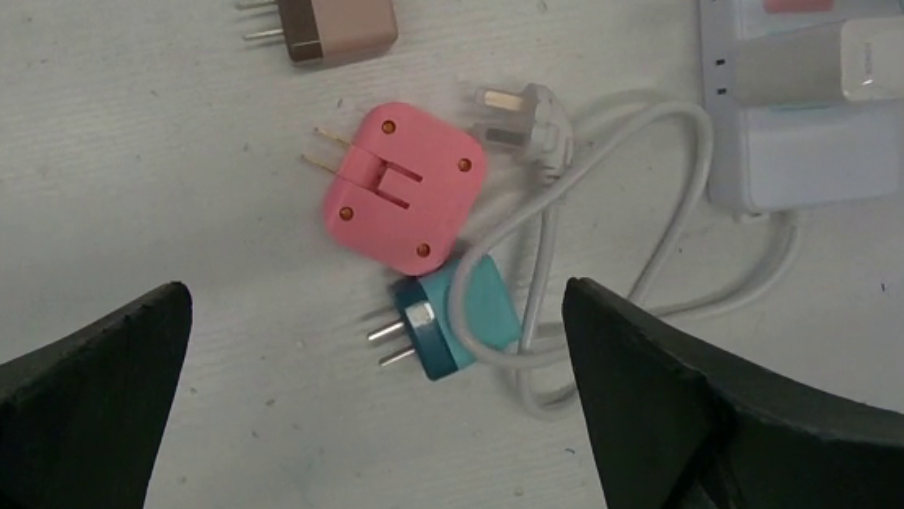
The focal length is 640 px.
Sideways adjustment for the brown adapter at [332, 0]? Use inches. 0.9 left
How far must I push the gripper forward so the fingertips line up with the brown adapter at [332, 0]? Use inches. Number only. 5.4
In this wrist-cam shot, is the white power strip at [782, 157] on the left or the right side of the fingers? right
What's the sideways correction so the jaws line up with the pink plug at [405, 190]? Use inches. 0.2 right
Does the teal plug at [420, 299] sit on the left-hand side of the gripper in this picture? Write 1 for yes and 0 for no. 0
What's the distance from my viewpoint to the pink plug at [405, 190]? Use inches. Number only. 10.5
